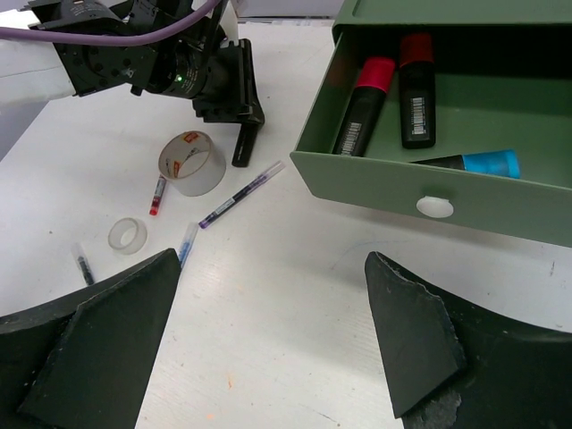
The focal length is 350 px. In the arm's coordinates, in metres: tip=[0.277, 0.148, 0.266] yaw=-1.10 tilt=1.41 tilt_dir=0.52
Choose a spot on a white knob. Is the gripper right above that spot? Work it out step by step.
White knob: pixel (434, 206)
Where the gripper would land: (348, 352)
Error right in the image ≈ 0.081 m
Error up in the image ≈ 0.054 m
Image right, in the arm's axes = (cos(yaw), sin(yaw)) = (cos(-1.10), sin(-1.10)) = (0.454, -0.891)
Image up, in the arm's axes = (-sin(yaw), cos(yaw)) = (0.891, 0.454)
Move = error right × image right + error up × image up = 0.081 × (0.454, -0.891) + 0.054 × (0.891, 0.454) = (0.085, -0.048) m
Target = tip + move = (0.277, 0.148) + (0.085, -0.048) = (0.362, 0.100) m
Length of the move = √(0.085² + (-0.048)²) = 0.098 m
Lined up (within 0.02 m)? 0.098 ≥ 0.02, so no
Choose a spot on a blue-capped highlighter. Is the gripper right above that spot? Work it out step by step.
Blue-capped highlighter: pixel (474, 164)
Where the gripper would land: (348, 352)
Error right in the image ≈ 0.113 m
Error up in the image ≈ 0.087 m
Image right, in the arm's axes = (cos(yaw), sin(yaw)) = (cos(-1.10), sin(-1.10)) = (0.454, -0.891)
Image up, in the arm's axes = (-sin(yaw), cos(yaw)) = (0.891, 0.454)
Move = error right × image right + error up × image up = 0.113 × (0.454, -0.891) + 0.087 × (0.891, 0.454) = (0.129, -0.061) m
Target = tip + move = (0.277, 0.148) + (0.129, -0.061) = (0.406, 0.087) m
Length of the move = √(0.129² + (-0.061)²) = 0.143 m
Lined up (within 0.02 m)? 0.143 ≥ 0.02, so no
